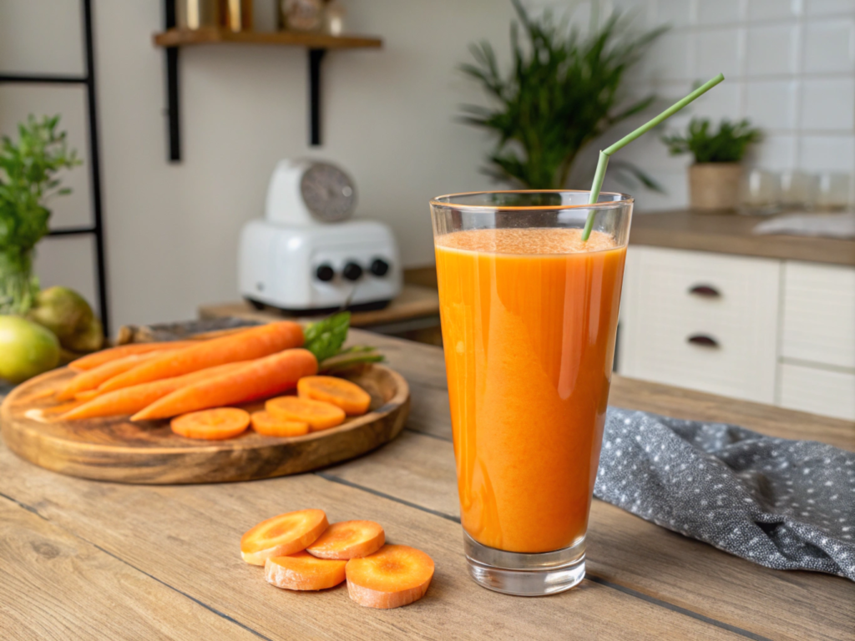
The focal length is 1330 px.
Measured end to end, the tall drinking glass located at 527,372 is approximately 182 millimetres.
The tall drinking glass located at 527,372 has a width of 73 millimetres.
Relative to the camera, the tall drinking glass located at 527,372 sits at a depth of 600 millimetres.
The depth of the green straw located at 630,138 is 593 millimetres.
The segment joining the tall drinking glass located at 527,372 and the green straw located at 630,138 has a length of 114 millimetres.
